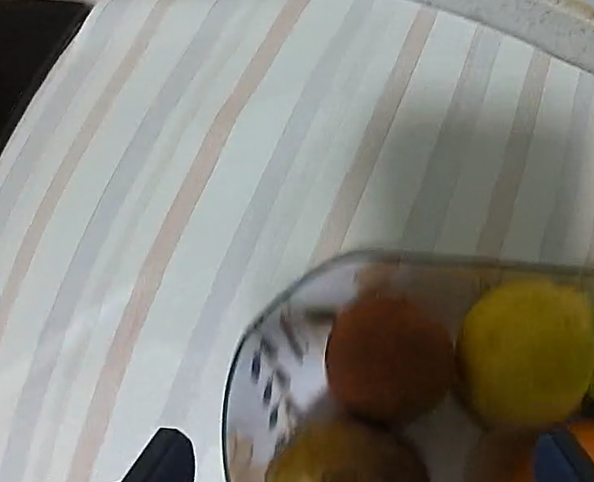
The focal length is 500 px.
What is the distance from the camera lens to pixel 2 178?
282 millimetres

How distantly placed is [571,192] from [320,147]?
0.479 ft

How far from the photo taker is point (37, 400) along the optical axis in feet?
0.792

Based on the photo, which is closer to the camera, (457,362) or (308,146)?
(457,362)

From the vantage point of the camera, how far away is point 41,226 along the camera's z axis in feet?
0.888

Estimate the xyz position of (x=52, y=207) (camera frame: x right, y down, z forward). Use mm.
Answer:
(-146, -23, 274)

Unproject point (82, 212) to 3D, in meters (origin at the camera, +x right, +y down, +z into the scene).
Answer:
(-0.124, -0.018, 0.271)

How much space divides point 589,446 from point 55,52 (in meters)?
0.392

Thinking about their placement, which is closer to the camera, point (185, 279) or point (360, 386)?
point (360, 386)

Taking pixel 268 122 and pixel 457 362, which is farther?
pixel 268 122

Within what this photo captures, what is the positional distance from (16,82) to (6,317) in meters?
0.164

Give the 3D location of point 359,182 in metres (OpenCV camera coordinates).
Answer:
(0.033, -0.031, 0.265)

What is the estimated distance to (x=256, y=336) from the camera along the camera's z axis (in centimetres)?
21.7

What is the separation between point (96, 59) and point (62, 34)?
0.046m

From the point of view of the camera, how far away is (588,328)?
17.8cm

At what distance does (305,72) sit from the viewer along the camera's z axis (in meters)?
0.288

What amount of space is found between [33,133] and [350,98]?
0.664 ft

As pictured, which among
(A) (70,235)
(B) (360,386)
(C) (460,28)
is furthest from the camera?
(C) (460,28)

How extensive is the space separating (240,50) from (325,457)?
239 millimetres

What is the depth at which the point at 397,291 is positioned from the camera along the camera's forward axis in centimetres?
22.3

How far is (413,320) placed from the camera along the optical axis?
0.614ft

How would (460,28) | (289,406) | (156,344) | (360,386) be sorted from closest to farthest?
(360,386), (289,406), (156,344), (460,28)

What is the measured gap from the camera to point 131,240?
0.865 feet
